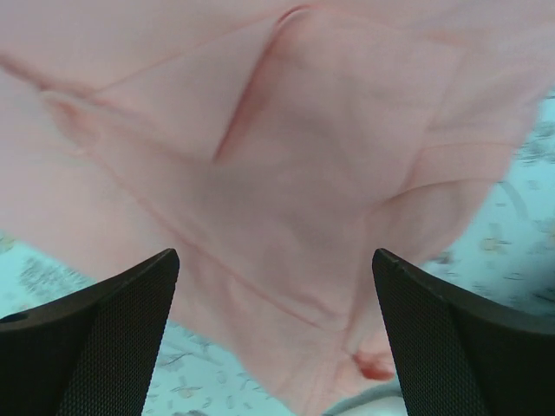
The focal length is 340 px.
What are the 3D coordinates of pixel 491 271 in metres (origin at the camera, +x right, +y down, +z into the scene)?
(0.135, 0.038, 0.214)

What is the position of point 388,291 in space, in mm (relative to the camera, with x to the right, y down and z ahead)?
(41, 30, 128)

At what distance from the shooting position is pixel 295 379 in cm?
25.0

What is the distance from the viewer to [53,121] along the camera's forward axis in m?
0.201

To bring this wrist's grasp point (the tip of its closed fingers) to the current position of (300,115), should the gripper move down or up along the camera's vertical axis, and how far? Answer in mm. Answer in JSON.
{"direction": "up", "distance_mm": 73}

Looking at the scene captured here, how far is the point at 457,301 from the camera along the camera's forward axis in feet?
0.288

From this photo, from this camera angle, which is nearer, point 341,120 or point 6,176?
point 341,120

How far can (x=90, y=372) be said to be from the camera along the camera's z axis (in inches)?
3.16

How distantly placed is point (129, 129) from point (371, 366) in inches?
8.88

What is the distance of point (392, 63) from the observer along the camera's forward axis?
0.590 ft

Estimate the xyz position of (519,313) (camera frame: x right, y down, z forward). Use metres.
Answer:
(0.056, 0.024, 0.079)

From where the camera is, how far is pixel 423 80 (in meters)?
0.181

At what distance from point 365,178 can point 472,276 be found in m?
0.096

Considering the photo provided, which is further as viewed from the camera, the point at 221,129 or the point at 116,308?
the point at 221,129

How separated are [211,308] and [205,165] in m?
0.100

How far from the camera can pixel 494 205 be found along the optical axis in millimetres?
201

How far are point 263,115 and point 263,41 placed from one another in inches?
1.52

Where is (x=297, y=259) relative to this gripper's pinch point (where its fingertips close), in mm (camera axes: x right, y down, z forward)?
(14, 12, 70)

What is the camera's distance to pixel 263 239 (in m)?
0.216

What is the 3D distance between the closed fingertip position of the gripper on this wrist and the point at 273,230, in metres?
0.065

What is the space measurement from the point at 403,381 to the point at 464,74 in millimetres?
157

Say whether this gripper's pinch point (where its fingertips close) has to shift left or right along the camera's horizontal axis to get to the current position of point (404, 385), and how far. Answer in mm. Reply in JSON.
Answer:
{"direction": "right", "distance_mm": 43}

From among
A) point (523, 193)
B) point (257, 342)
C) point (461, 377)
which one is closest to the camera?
point (461, 377)

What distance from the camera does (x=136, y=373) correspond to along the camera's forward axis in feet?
0.345

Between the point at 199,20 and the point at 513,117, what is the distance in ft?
0.585

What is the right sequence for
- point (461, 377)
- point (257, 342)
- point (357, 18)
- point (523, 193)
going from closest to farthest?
point (461, 377) → point (357, 18) → point (523, 193) → point (257, 342)

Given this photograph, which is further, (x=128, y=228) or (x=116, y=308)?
(x=128, y=228)
